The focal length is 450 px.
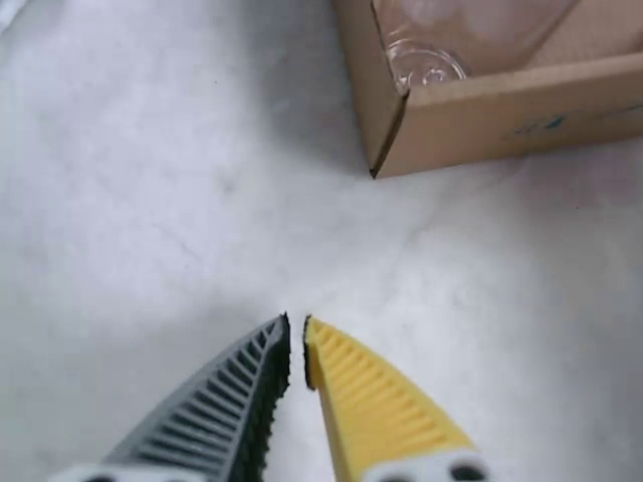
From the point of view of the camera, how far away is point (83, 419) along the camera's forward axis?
5.41 inches

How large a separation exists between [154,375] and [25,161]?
3.25 inches

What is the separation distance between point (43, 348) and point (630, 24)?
233 millimetres

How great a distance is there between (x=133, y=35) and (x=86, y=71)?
0.067 ft

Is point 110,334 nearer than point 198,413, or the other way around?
point 198,413

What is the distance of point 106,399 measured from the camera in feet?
0.455

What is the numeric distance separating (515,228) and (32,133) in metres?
0.167

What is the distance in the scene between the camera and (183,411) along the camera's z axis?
0.090 m

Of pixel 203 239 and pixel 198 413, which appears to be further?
pixel 203 239

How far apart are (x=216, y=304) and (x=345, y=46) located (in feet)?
0.321

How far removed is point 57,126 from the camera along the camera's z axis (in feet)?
0.503

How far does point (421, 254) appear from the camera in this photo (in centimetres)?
15.3

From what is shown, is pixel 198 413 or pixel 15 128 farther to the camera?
pixel 15 128

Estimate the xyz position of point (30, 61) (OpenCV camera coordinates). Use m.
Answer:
(-0.100, -0.063, 0.157)

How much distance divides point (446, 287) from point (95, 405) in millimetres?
116

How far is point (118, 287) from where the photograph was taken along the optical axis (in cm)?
14.5

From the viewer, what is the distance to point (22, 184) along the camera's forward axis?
0.489 feet

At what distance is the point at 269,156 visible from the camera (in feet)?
0.511

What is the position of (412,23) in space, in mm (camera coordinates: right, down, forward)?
(33, -79, 163)

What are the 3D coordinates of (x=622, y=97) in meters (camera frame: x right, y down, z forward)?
(0.081, -0.039, 0.123)

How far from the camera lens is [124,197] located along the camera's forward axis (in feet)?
0.493
